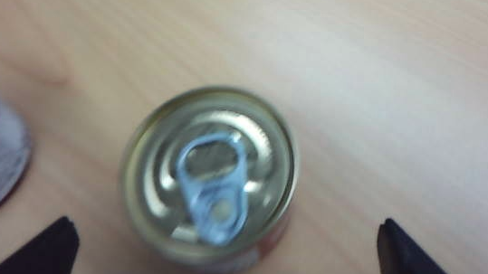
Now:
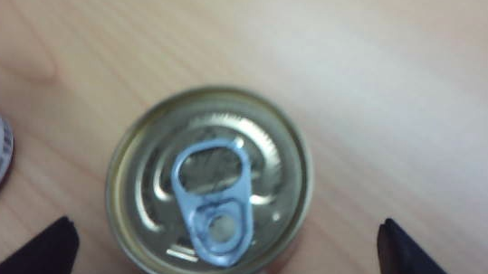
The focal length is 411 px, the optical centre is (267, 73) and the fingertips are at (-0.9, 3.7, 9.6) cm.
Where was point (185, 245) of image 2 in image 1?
[188, 226]
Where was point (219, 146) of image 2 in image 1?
[218, 140]
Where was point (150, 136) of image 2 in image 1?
[158, 131]
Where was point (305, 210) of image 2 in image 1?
[291, 194]
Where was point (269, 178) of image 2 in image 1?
[261, 168]
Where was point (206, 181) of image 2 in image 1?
[208, 169]
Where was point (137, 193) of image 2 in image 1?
[147, 181]
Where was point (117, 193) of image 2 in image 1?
[129, 182]
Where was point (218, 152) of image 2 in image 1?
[217, 144]
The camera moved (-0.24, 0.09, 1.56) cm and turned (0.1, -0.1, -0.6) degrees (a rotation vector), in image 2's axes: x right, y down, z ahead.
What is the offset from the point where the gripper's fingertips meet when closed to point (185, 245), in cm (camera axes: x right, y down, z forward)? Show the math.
Match in image 1: (188, 226)
Lens distortion: small
Corrected for the turn = (188, 226) rotated by (-0.1, 0.1, 0.6) degrees = (187, 226)
Shift in y = 226 - 245 = -19 px
Pixels from centre = 226 - 73 = 153 px
Depth = (focal length * move down - pixels from centre * move ahead) / shift = (411 * 0.09 - 153 * 1.56) / (-19) = (36.99 - 238.68) / (-19) = -201.69 / (-19) = 10.6 cm
Right of the camera = (x - centre x) * depth / focal length = (185 - 267) * 10.6 / 411 = -2.1 cm
Down from the camera = (y - centre y) * depth / focal length = (245 - 73) * 10.6 / 411 = 4.4 cm
Offset = (right, down, depth) - fingertips = (-2.1, 4.4, 10.6) - (-0.9, 3.7, 9.6) = (-1.2, 0.7, 1.0) cm
Between the fingers? maybe
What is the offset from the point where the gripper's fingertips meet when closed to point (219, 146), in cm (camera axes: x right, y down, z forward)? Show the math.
Match in image 1: (218, 140)
Lens distortion: small
Corrected for the turn = (218, 140) rotated by (-0.1, 0.1, 0.6) degrees = (218, 140)
Shift in y = 140 - 146 = -6 px, too small to triangulate
Depth ≈ 11.9 cm
Right of the camera = (x - centre x) * depth / focal length = (219 - 267) * 11.9 / 411 = -1.4 cm
Down from the camera = (y - centre y) * depth / focal length = (146 - 73) * 11.9 / 411 = 2.1 cm
Offset = (right, down, depth) - fingertips = (-1.4, 2.1, 11.9) - (-0.9, 3.7, 9.6) = (-0.5, -1.6, 2.3) cm
Between the fingers? no
